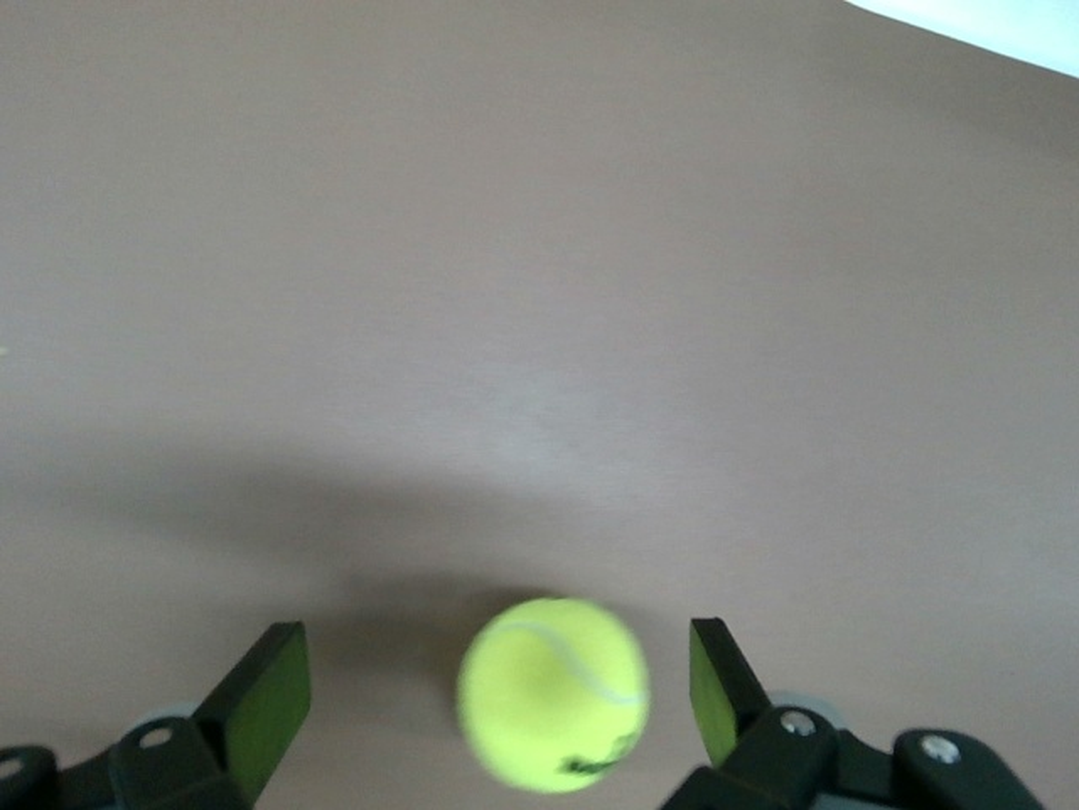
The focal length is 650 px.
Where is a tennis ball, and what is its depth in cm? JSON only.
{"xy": [552, 684], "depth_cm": 22.2}
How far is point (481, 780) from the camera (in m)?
0.265
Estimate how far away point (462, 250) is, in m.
0.291
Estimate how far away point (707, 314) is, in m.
0.302
